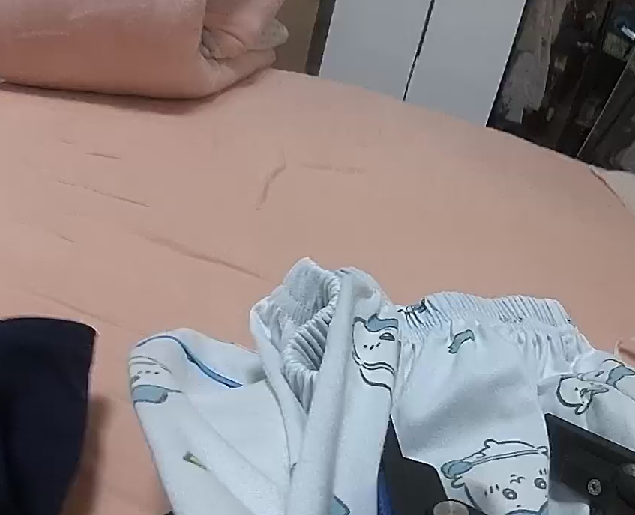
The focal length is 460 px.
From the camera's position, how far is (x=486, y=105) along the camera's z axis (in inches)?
74.81

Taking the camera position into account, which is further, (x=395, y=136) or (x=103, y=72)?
(x=395, y=136)

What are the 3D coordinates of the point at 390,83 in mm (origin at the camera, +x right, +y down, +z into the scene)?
(319, -775, 1918)

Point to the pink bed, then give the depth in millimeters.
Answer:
[196, 181], 511 millimeters

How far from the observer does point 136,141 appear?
586mm

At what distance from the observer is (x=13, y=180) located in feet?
1.426

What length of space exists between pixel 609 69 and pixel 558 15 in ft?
1.180

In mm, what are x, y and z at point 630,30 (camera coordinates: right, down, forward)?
(1453, -1118, 1602)

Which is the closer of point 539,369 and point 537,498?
point 537,498

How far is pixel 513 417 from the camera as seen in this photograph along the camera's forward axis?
0.468 ft

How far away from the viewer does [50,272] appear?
325 millimetres

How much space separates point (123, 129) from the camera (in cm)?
61.9

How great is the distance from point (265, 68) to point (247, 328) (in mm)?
1011

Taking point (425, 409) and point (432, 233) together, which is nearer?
point (425, 409)

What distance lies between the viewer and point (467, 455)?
5.16 inches

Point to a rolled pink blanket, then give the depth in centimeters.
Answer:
(136, 1), 60.1 centimeters

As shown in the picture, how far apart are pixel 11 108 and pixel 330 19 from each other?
5.088ft

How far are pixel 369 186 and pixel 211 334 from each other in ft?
1.178

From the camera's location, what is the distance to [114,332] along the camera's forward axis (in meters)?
0.289
